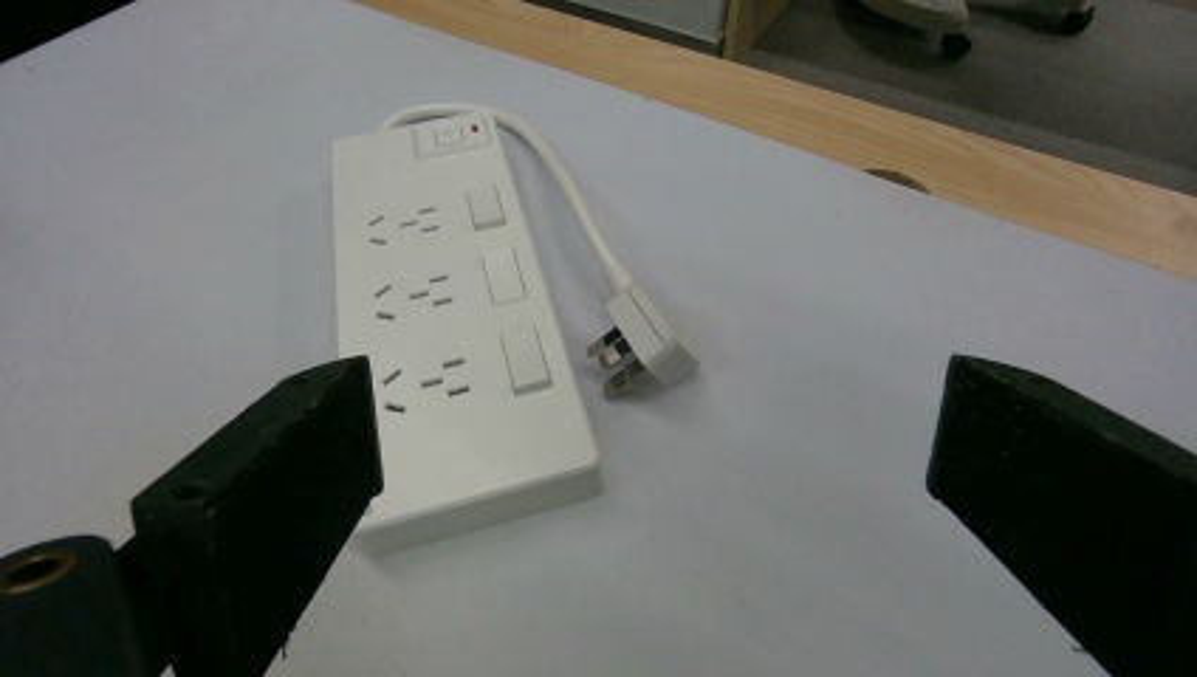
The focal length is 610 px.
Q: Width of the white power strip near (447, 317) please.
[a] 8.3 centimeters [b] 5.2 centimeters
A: a
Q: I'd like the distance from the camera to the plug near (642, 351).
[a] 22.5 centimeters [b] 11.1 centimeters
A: a
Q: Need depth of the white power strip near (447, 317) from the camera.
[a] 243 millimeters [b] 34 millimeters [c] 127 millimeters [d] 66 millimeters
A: a
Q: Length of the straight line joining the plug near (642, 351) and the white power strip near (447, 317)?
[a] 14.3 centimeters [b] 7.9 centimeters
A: b
